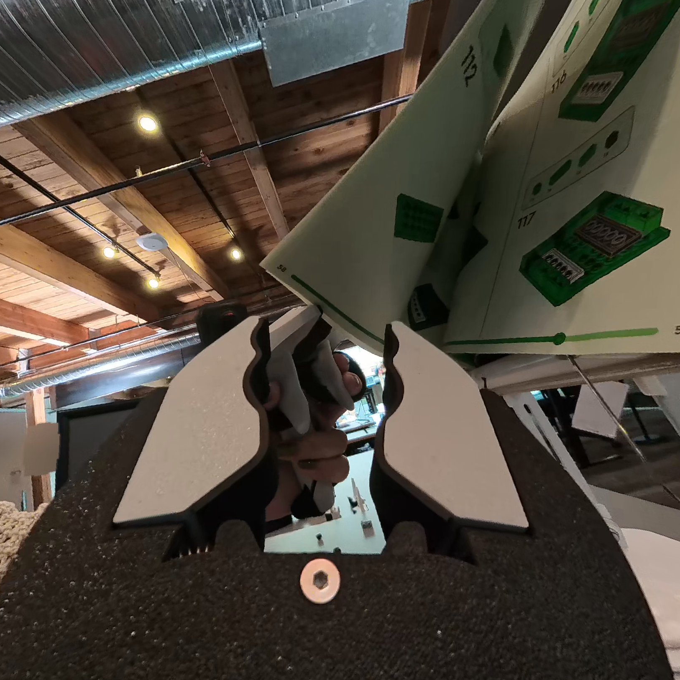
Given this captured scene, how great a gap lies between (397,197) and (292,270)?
2.48 inches

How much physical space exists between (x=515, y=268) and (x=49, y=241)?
468.3 cm

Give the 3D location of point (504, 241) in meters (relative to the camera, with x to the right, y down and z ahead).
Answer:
(0.084, -0.051, 0.181)

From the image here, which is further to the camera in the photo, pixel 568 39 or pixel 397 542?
pixel 568 39

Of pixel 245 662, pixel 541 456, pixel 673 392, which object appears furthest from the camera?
pixel 673 392

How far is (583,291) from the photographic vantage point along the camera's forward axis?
4.93 inches

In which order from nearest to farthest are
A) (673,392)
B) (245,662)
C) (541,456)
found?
(245,662) → (541,456) → (673,392)

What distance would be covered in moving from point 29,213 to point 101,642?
10.940ft

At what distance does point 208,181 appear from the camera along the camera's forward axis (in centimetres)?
332.4

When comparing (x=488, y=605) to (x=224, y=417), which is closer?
(x=488, y=605)

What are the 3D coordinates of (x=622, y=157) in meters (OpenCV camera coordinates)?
(0.098, -0.064, 0.125)

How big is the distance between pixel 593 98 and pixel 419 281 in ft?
0.354

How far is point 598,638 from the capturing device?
0.158ft

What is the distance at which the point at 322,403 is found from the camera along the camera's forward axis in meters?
0.228

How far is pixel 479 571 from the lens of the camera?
5.1cm

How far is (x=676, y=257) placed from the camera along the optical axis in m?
0.100

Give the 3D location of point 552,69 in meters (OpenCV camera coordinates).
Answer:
(0.109, -0.140, 0.185)

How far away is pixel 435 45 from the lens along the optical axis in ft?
9.004

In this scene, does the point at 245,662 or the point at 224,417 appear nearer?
the point at 245,662

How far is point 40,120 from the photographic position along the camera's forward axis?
81.01 inches

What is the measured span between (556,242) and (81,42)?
2018 millimetres

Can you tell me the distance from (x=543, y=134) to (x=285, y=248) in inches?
5.64

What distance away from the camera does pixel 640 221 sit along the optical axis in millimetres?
113
